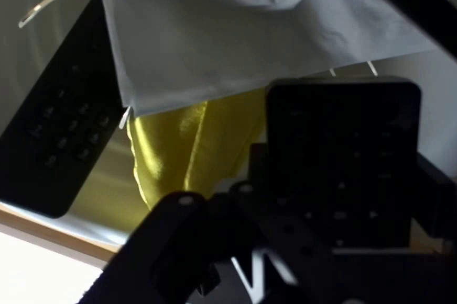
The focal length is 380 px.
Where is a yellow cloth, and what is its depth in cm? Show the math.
Pixel: (191, 141)
Edges: (135, 165), (257, 137)
Apparent span = √((257 − 135)² + (165 − 137)²) = 125 px
True span ≈ 6.6 cm
Depth = focal length × true span ÷ apparent span = 380 × 6.6 ÷ 125 = 20.1 cm
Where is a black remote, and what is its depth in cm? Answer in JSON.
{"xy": [37, 164], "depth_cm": 17.8}
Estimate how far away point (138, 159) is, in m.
0.200
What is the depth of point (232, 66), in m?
0.180
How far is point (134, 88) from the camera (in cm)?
15.4
